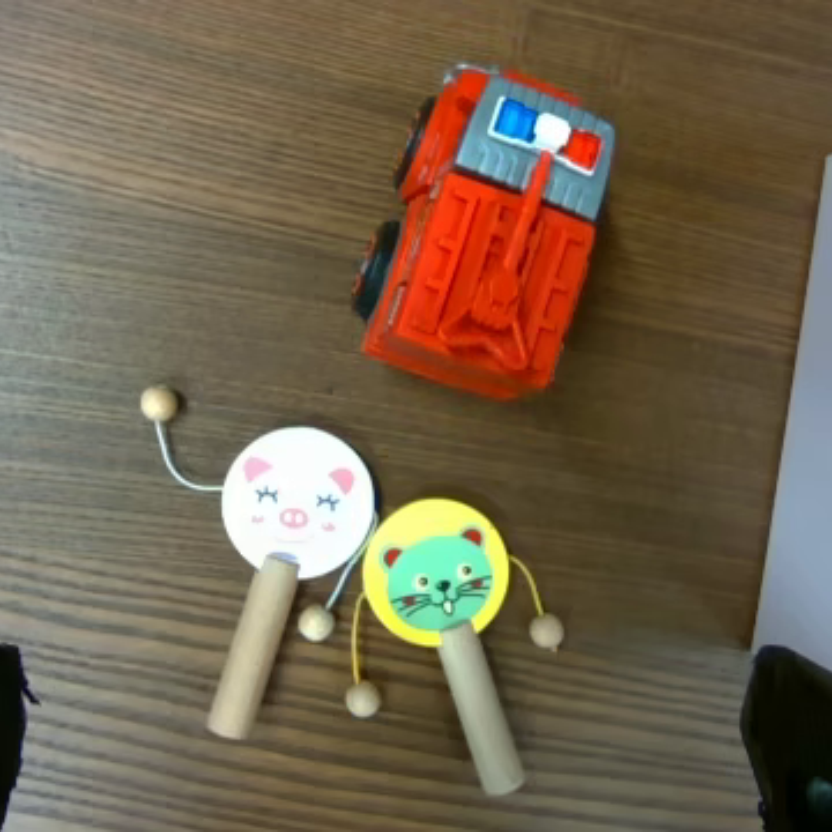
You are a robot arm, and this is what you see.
- the red toy truck @ (493, 232) up/down offset (gripper frame): 3.0 cm up
- fingers to the red toy truck @ (493, 232) forward along the gripper's axis: 12.5 cm
- L/R of the red toy truck @ (493, 232) w.r.t. gripper: Right
